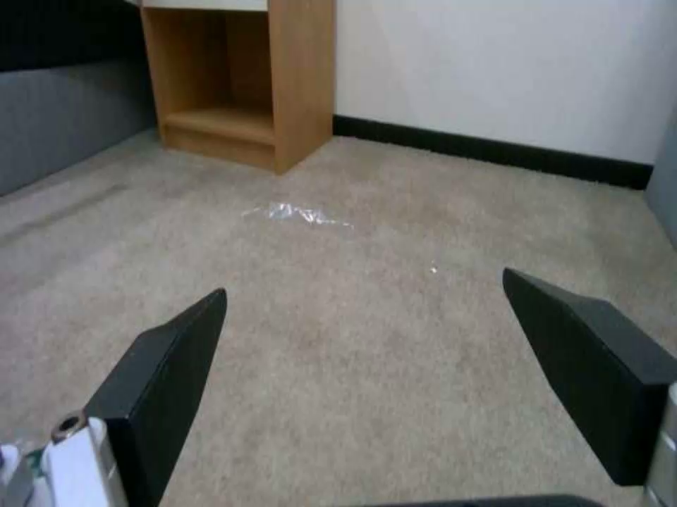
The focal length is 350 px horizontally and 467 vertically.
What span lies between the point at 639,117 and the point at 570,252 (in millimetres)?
387

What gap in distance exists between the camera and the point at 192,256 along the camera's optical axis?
583 millimetres

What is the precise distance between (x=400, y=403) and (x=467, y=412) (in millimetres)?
71

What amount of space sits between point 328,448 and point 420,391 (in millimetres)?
117

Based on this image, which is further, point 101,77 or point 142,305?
point 101,77

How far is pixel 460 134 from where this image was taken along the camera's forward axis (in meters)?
0.946

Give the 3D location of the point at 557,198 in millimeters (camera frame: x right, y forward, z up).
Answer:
(493, 777, 86)

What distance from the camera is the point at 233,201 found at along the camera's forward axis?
737 millimetres

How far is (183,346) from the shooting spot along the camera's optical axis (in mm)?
94

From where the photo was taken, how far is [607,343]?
0.081m

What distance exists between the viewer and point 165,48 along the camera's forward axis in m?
0.924

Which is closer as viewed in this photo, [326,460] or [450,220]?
[326,460]

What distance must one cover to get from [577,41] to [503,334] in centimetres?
62.9

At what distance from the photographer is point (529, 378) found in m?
0.403

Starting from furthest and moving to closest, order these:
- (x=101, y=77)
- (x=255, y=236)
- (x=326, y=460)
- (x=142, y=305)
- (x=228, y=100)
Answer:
(x=228, y=100) > (x=101, y=77) > (x=255, y=236) > (x=142, y=305) > (x=326, y=460)

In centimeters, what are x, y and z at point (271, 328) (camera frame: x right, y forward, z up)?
(-8.8, 46.2, -7.9)

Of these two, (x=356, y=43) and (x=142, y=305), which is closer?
(x=142, y=305)

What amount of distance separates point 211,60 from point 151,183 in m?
0.424

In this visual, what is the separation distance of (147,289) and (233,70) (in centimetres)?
79.6

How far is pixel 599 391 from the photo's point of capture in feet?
0.273

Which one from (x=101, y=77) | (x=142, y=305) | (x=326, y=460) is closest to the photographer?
(x=326, y=460)

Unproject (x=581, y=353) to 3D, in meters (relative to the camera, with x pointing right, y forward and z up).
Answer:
(0.062, 0.088, -0.020)

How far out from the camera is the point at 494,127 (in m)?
0.906
